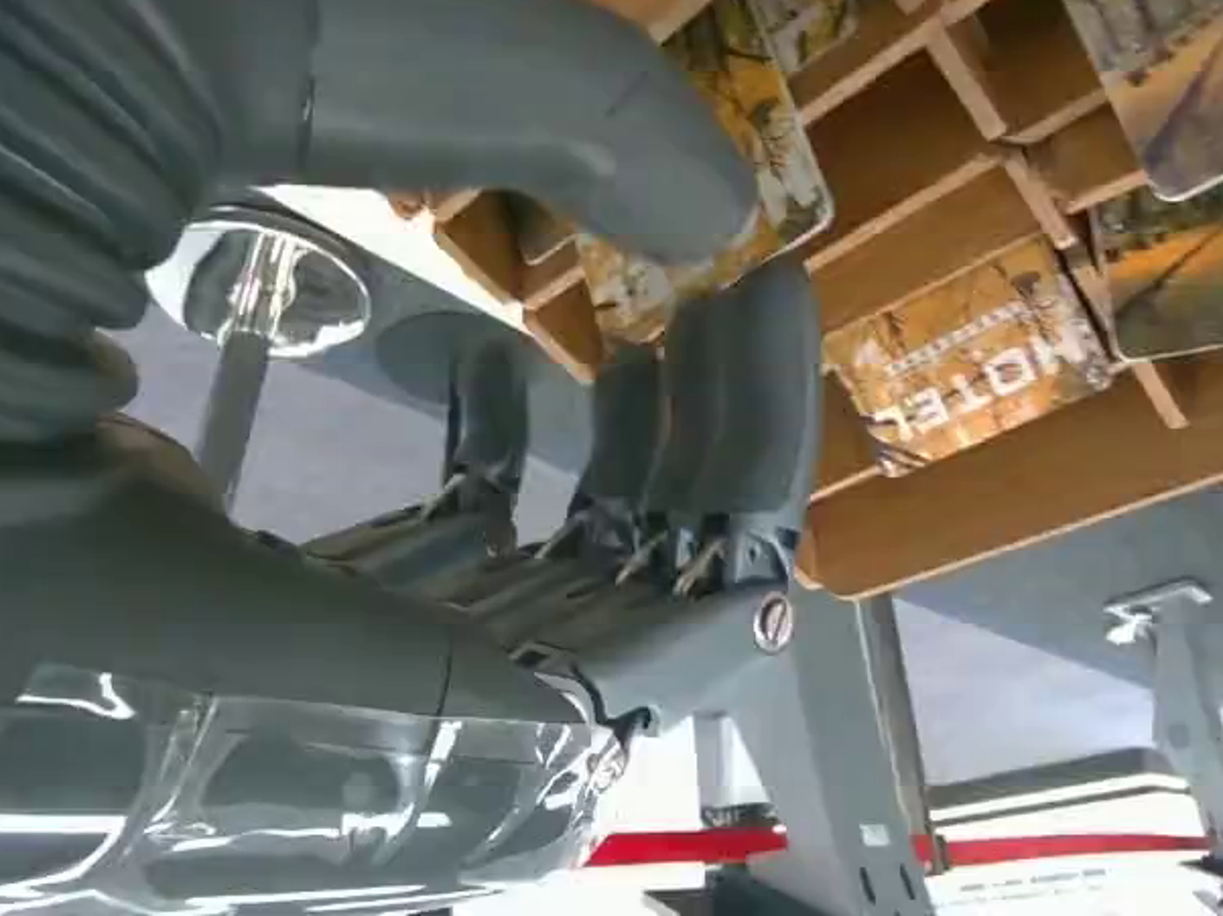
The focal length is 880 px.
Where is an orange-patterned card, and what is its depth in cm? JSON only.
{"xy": [978, 356], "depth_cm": 19.7}
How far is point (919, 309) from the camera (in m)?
0.201
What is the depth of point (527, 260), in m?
0.197
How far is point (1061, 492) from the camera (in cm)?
21.4
